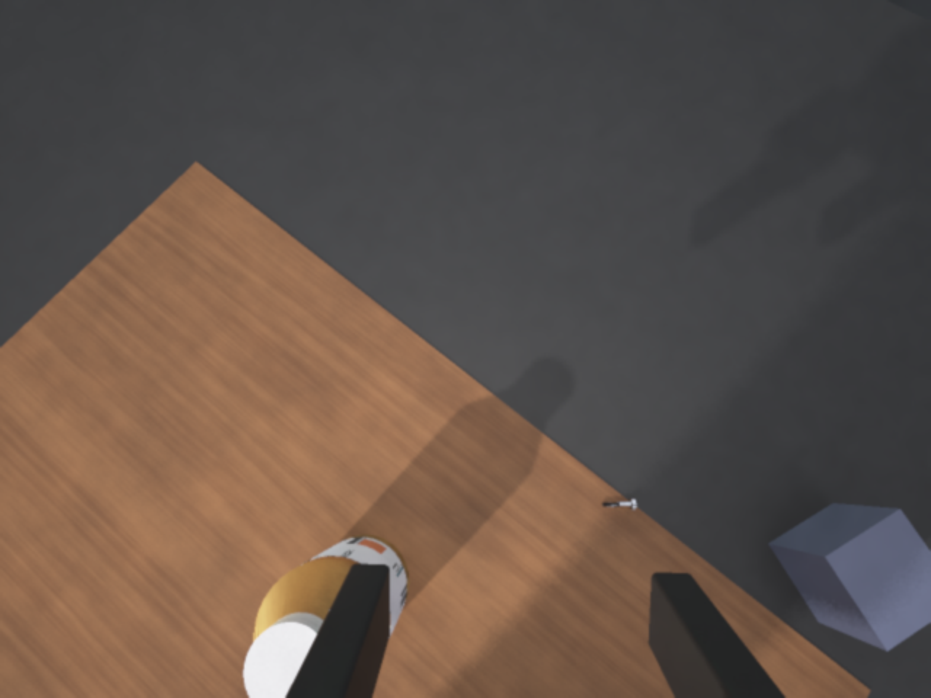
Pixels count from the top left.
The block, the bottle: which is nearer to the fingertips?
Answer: the bottle
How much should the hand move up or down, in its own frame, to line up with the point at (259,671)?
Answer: down: 5.5 cm
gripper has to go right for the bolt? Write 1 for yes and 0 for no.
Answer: 1
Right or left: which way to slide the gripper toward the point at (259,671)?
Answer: left
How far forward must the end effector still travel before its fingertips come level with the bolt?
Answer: ~19.8 cm
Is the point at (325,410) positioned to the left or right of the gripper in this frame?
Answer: left
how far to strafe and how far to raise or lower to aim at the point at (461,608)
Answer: left: 2.1 cm / down: 11.4 cm
